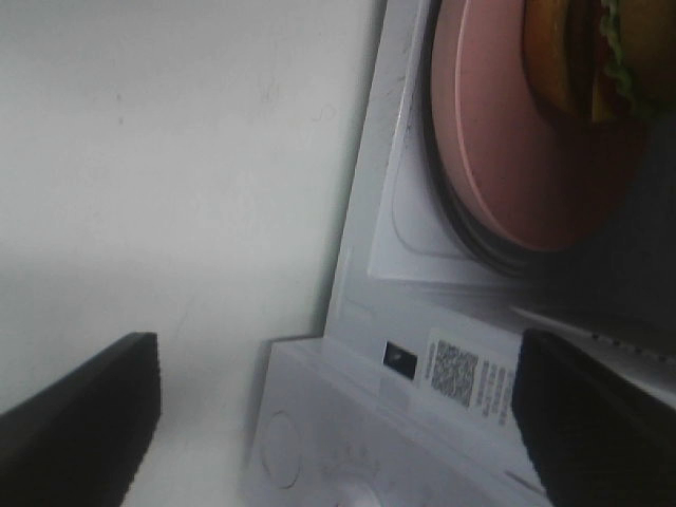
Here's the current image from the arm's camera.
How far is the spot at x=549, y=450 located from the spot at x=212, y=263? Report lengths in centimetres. 20.8 centimetres
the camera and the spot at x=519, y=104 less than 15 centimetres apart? no
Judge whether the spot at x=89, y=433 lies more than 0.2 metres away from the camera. no
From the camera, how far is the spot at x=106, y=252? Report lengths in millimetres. 249 millimetres
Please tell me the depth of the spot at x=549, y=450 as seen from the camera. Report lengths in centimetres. 10.6 centimetres
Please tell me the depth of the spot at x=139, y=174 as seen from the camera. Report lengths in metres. 0.253 metres
